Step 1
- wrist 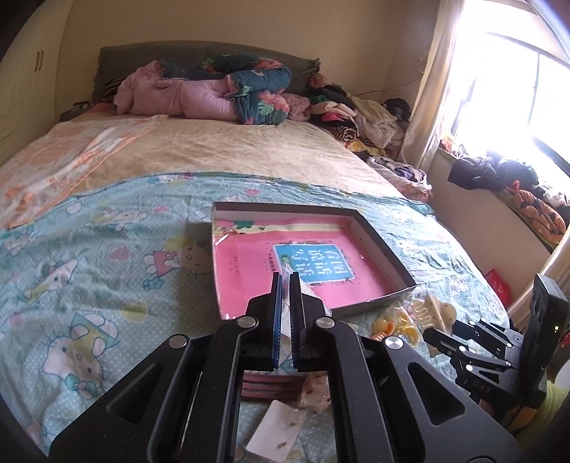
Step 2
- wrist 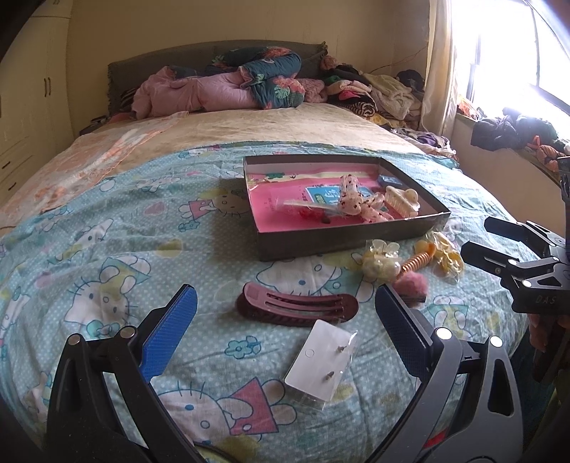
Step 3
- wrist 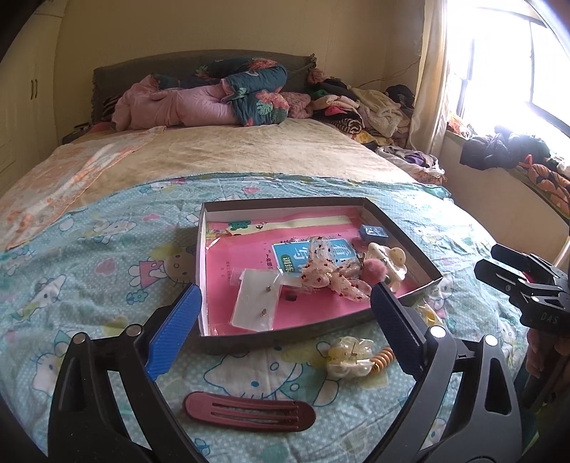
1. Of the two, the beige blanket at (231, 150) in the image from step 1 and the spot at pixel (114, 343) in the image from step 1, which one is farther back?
The beige blanket at (231, 150) in the image from step 1
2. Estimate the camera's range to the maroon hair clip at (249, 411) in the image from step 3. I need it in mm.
132 mm
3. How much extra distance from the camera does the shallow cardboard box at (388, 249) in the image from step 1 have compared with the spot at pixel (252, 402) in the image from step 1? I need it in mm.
211 mm
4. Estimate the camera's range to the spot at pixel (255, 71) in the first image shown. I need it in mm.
1120 mm
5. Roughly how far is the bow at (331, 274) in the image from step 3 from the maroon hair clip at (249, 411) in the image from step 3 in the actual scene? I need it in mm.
168 mm
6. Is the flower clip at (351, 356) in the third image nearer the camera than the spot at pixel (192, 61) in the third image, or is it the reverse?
The flower clip at (351, 356) in the third image
